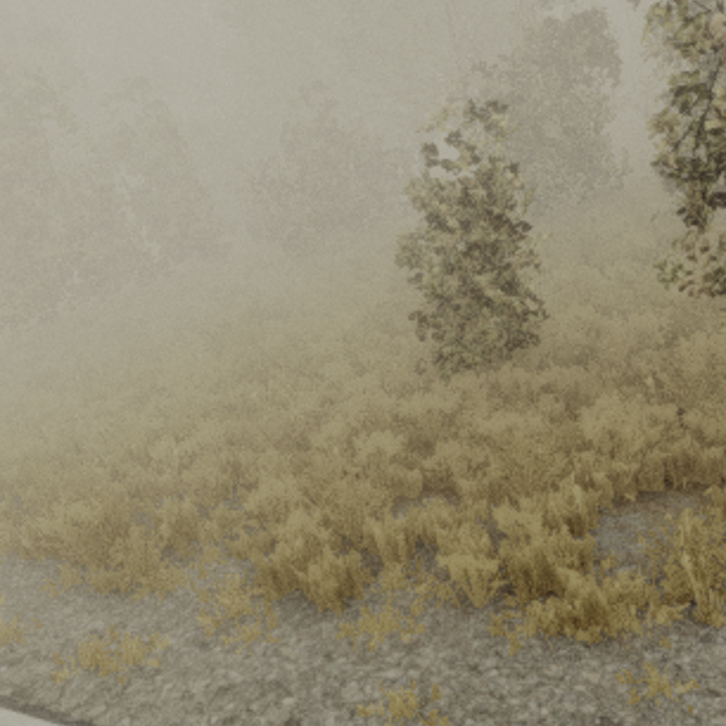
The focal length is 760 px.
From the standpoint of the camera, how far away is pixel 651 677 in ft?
14.2

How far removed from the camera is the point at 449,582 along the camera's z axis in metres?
5.10

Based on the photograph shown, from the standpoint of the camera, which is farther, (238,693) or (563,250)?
(563,250)

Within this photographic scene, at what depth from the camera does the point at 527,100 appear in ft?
60.5

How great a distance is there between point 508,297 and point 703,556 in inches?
142

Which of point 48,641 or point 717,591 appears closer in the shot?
point 717,591

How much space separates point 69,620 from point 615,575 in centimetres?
435

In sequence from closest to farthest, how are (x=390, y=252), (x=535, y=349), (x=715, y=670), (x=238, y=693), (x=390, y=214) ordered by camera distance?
1. (x=715, y=670)
2. (x=238, y=693)
3. (x=535, y=349)
4. (x=390, y=252)
5. (x=390, y=214)

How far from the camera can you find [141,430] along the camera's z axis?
10068 mm

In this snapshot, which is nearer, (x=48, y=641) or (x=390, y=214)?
(x=48, y=641)

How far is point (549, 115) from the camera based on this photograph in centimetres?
1810

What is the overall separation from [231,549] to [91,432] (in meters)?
5.27

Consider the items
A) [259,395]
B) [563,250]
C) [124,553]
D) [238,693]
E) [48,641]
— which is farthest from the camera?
[563,250]

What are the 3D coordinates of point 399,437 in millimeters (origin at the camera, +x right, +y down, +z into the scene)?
(327, 754, 7456)

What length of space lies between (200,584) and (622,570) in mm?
3319

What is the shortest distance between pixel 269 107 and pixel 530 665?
92.9 ft

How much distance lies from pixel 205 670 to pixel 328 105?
67.4 ft

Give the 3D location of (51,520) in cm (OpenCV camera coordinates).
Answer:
(-299, 151, 684)

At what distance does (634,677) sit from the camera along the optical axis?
4.35 m

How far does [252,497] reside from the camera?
258 inches

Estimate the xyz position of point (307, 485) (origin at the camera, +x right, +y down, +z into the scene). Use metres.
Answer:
(-0.54, 1.15, 6.93)

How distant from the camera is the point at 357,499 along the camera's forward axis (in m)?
6.60

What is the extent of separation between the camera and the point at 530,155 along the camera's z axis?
1864 centimetres
